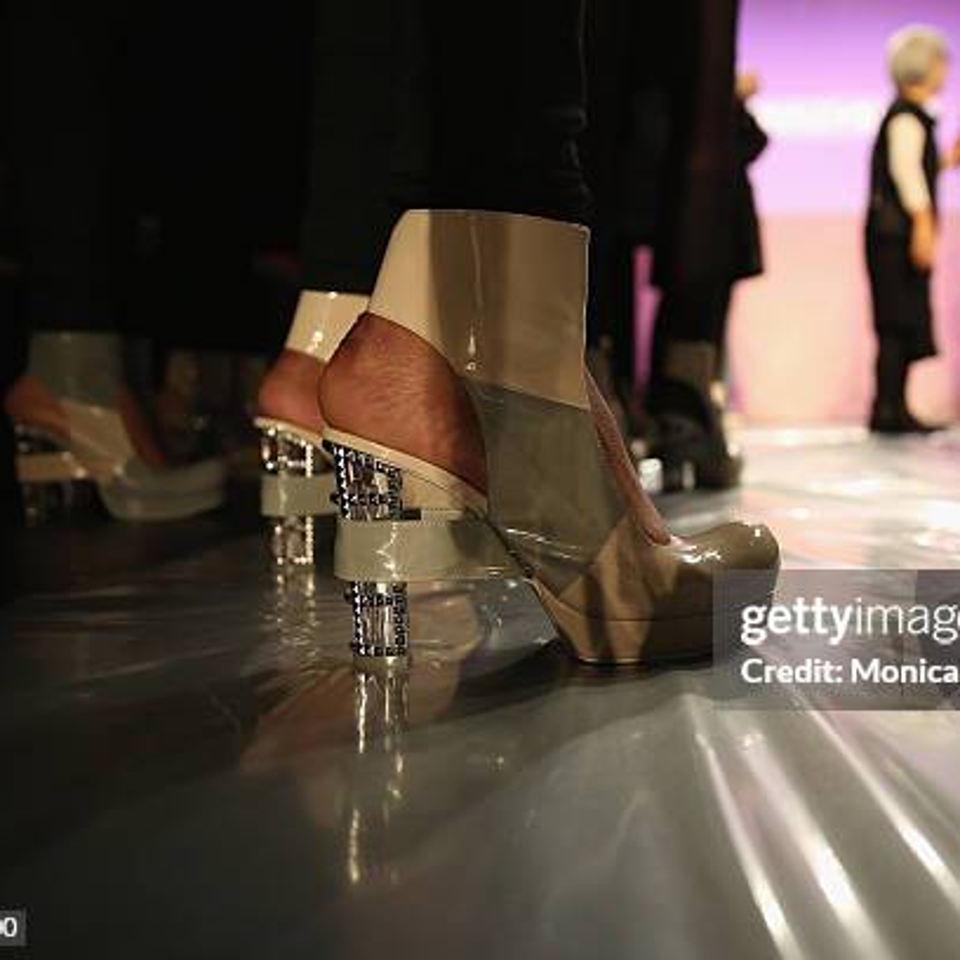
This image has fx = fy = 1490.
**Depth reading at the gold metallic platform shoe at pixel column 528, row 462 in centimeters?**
81.6 cm

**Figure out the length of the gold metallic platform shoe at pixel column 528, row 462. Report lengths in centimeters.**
27.0 cm

